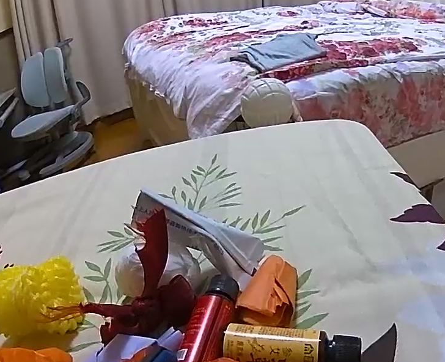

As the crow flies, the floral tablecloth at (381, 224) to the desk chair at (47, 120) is 233.1 centimeters.
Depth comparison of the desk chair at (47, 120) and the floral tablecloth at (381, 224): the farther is the desk chair.
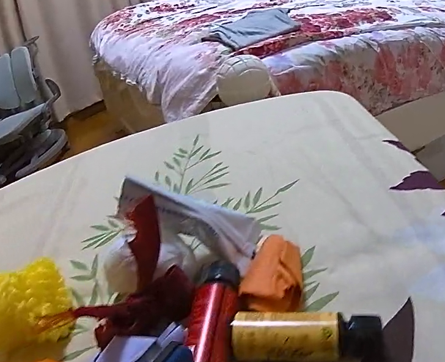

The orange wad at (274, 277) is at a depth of 19.1 centimeters.
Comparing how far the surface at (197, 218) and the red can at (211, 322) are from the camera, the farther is the surface at (197, 218).
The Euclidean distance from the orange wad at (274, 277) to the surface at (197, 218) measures 5.4 centimeters.
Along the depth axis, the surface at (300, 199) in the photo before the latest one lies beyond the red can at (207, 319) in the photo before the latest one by 12.1 centimeters.
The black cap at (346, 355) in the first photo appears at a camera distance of 15.8 centimeters.
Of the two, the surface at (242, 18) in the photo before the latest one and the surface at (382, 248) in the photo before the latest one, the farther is the surface at (242, 18) in the photo before the latest one.
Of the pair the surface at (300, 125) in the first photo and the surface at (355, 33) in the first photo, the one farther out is the surface at (355, 33) in the first photo.
